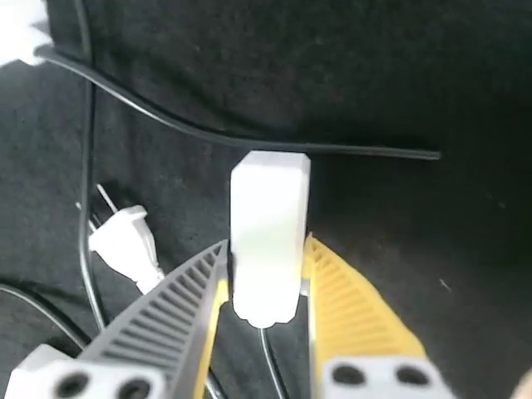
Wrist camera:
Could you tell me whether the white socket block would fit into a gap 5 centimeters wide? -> Yes
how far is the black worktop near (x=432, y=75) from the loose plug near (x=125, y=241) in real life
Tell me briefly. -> 12.0 centimeters or so.
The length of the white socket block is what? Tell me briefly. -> Looks like 5.6 centimeters.
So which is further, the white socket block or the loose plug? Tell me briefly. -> That would be the loose plug.
